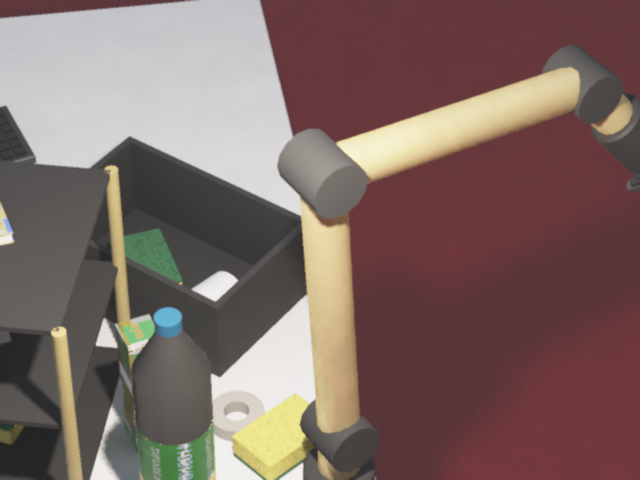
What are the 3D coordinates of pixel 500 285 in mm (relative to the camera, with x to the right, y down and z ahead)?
(331, 83, 3758)

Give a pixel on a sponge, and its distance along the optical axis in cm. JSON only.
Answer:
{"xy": [274, 440], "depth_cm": 245.1}

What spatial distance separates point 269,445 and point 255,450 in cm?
1.8

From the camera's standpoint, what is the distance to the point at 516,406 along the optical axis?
3.530 metres

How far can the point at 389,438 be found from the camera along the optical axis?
136.74 inches

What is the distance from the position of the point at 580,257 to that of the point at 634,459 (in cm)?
50.6

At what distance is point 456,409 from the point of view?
3.524 m

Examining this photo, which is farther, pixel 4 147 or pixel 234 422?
pixel 4 147

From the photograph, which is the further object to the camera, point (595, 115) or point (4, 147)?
point (4, 147)

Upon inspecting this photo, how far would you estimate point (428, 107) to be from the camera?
4.153 metres

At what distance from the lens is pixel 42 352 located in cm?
239.4

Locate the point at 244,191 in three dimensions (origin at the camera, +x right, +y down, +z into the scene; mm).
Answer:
(-98, -63, 2665)

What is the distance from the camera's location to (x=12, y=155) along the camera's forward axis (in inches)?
113.43

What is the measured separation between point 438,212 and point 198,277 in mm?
1261

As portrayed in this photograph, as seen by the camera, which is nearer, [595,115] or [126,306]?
[595,115]

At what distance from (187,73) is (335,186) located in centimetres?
101.9

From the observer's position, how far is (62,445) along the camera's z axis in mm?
2483

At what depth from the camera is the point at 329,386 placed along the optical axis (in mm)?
2296
